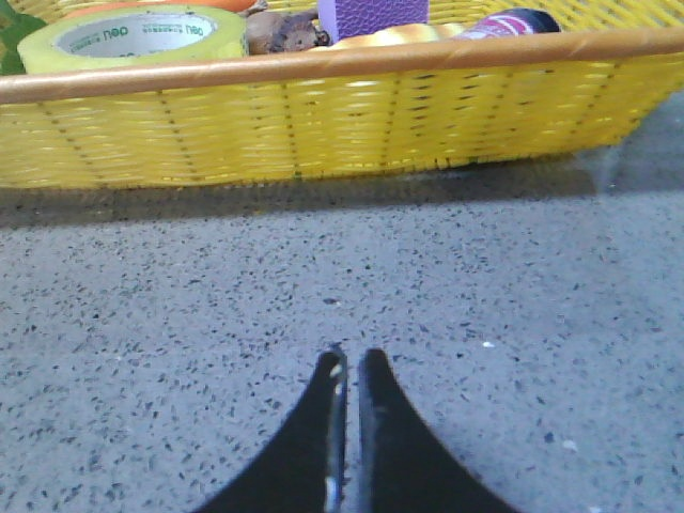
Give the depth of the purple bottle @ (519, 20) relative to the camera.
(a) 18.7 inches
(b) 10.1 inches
b
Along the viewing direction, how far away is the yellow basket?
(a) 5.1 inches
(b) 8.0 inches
b
